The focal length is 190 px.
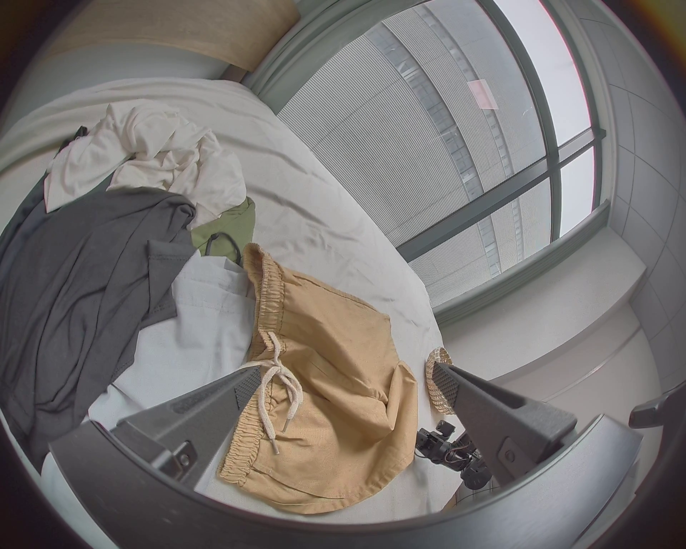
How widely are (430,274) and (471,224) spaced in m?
0.592

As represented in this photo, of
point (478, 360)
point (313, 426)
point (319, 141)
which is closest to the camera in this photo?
point (313, 426)

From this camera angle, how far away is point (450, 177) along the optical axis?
3.719 ft

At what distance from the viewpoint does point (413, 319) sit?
82.4 centimetres

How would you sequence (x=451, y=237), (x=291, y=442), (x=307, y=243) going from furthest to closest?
1. (x=451, y=237)
2. (x=307, y=243)
3. (x=291, y=442)

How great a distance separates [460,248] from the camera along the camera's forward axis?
1.432 meters

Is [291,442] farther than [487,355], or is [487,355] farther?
[487,355]

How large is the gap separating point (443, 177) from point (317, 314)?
1.400m

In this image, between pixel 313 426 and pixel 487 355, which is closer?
pixel 313 426

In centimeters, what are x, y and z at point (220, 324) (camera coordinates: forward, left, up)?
(18.0, 13.7, -5.5)

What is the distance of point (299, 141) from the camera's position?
814 millimetres

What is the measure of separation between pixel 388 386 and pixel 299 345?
273mm

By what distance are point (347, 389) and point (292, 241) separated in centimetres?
30.2

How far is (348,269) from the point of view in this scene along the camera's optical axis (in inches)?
20.88

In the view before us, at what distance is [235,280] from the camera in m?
0.225

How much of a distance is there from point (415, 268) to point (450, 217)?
526 millimetres

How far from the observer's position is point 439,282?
1.710m

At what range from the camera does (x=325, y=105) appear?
0.848 meters

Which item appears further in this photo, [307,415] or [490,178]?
[490,178]

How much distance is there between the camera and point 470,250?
143.9 cm

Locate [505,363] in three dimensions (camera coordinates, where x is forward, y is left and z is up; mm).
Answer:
(1343, -1598, -867)

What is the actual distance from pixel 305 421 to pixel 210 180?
0.352 meters

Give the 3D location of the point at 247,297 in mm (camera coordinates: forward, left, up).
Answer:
(231, 129, -30)
